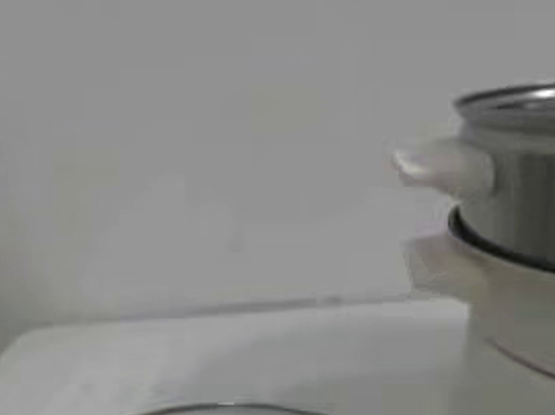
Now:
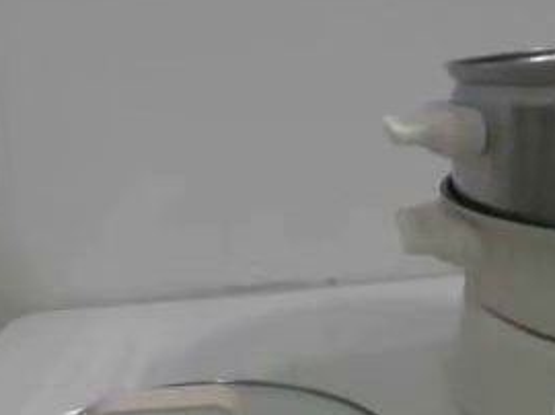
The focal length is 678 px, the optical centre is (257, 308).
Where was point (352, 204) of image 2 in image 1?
[357, 225]
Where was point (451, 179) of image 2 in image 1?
[458, 213]
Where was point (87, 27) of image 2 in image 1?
[97, 49]
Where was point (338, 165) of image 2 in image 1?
[343, 186]
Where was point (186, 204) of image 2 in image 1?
[193, 223]
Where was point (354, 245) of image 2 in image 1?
[359, 265]
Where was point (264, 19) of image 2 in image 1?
[272, 43]
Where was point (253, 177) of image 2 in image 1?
[260, 198]
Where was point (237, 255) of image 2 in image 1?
[243, 274]
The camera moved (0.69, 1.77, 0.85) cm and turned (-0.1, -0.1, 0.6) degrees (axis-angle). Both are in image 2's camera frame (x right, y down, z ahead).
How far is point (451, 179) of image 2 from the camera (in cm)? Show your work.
In image 1: (458, 213)
Lens distortion: small
With the camera's turn undone = (458, 213) rotated by (0.1, 0.1, -0.6) degrees = (458, 210)
Shift in y = 210 - 179 = 31 px
Pixels from centre = 210 - 308 = -98 px
Depth = (focal length · move down - pixels from centre · move ahead) / shift = (678 · 1.77 - (-98) · 0.85) / 31 = (1200.06 - (-83.3)) / 31 = 1283.36 / 31 = 41.4 cm
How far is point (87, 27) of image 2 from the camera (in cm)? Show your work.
In image 1: (97, 49)
Lens distortion: small
With the camera's turn undone = (97, 49) rotated by (0.1, 0.1, -0.6) degrees = (95, 49)
Shift in y = 49 - 27 = 22 px
Pixels from centre = 49 - 308 = -259 px
Depth = (focal length · move down - pixels from centre · move ahead) / shift = (678 · 1.77 - (-259) · 0.85) / 22 = (1200.06 - (-220.15)) / 22 = 1420.21 / 22 = 64.6 cm
